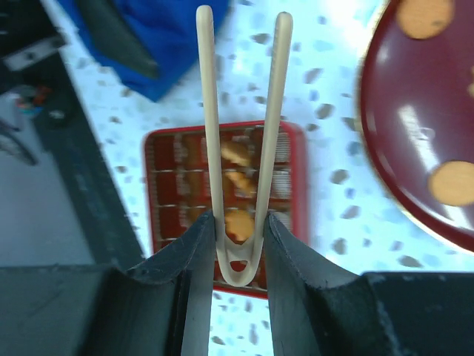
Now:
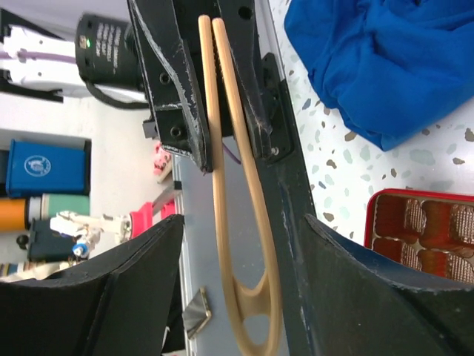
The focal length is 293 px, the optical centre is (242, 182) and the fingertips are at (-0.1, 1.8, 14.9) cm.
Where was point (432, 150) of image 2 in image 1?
[187, 98]
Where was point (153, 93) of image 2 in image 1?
out of view
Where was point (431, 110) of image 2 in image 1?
[175, 63]
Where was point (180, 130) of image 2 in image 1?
out of view
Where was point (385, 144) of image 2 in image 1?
[152, 96]
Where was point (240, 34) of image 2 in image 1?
out of view
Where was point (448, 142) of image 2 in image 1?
[195, 91]
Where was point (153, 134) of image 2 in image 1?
out of view
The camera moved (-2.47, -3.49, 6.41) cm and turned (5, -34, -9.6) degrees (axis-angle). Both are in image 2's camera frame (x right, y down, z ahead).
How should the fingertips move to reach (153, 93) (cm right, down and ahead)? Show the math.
Match in image 1: out of view, so can't triangulate
Depth ≈ 16.5 cm
Right of the camera = (x - centre x) * depth / focal length = (153 - 242) * 16.5 / 293 = -5.0 cm
Down from the camera = (y - centre y) * depth / focal length = (93 - 182) * 16.5 / 293 = -5.0 cm
Offset = (right, down, depth) - fingertips = (-5.0, -5.0, 16.5) - (-0.1, 1.8, 14.9) = (-4.9, -6.8, 1.6) cm
Between the fingers? no
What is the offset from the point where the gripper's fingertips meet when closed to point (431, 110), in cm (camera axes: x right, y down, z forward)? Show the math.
Match in image 1: (175, 63)
Lens distortion: too large to triangulate
Depth ≈ 24.4 cm
Right of the camera ≈ 16.0 cm
Down from the camera ≈ -6.1 cm
Offset = (right, down, depth) - fingertips = (16.0, -6.1, 24.4) - (-0.1, 1.8, 14.9) = (16.1, -7.9, 9.5) cm
Between the fingers? no
